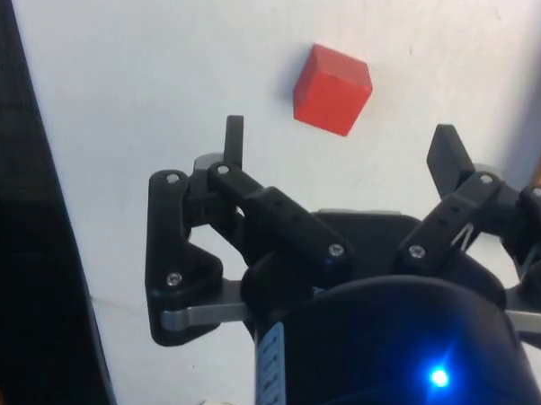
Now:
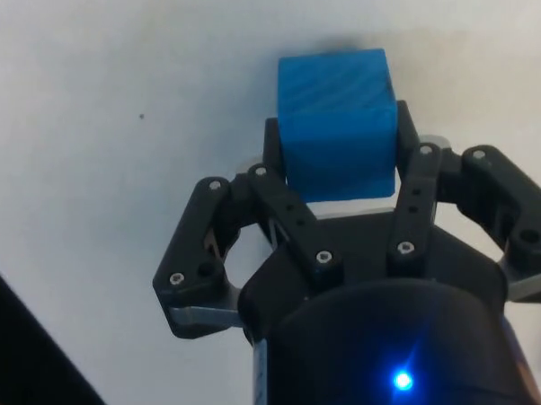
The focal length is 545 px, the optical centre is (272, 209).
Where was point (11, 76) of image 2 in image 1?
out of view
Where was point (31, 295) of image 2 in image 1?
[54, 97]
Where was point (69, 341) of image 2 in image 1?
[70, 161]
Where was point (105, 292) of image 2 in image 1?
[127, 101]
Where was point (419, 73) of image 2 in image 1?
out of view
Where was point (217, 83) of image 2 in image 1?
out of view
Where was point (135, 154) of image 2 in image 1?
out of view
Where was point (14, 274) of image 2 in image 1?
[47, 68]
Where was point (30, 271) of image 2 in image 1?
[63, 66]
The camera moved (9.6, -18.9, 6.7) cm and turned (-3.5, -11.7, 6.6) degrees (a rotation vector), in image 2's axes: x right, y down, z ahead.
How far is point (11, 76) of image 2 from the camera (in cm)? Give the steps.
Same point in image 1: out of view, so can't triangulate
Depth ~ 30.6 cm
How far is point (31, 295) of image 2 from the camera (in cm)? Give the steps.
Same point in image 1: (54, 97)
Lens distortion: small
Corrected for the turn = (54, 97) rotated by (3.5, 11.7, -6.6) degrees = (160, 88)
Parallax in y = 88 - 295 = -207 px
Pixels from centre = 88 - 209 = -121 px
Depth = (focal length * move down - pixels from centre * move ahead) / parallax = (545 * (-18.9) - (-121) * 6.7) / (-207) = (-10300.5 - (-810.7)) / (-207) = -9489.8 / (-207) = 45.8 cm
